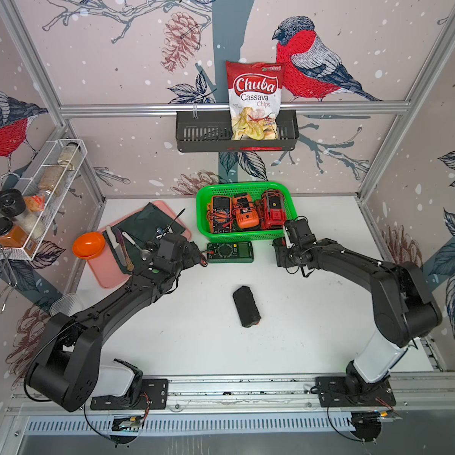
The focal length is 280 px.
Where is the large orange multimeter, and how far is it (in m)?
(246, 215), 1.047 m
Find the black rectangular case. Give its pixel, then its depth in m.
(249, 314), 0.870 m
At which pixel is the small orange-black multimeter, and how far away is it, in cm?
(219, 209), 106.8 cm
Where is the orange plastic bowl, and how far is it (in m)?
(89, 245), 1.015 m
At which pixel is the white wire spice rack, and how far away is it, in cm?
(31, 204), 69.5 cm
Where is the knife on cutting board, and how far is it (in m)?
(116, 239), 1.082 m
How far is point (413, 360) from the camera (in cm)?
81.4
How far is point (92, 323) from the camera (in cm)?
45.7
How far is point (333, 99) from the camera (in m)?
0.967
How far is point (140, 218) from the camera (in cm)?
114.5
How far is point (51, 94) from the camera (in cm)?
88.8
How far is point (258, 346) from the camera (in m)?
0.830
